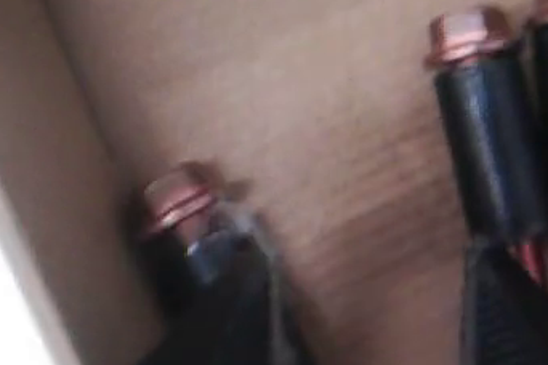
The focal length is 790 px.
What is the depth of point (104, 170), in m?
0.158
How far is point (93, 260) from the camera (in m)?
0.136
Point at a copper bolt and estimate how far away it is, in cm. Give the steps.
Pixel: (478, 32)
Edges: (431, 43), (509, 26)
Size in pixels = √((509 - 431)² + (43 - 26)²) = 80 px
Actual size ≈ 1.5 cm
Distance from the camera = focal length × actual size / size in pixels = 790 × 1.5 / 80 = 14.8 cm
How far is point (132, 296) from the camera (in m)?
0.144
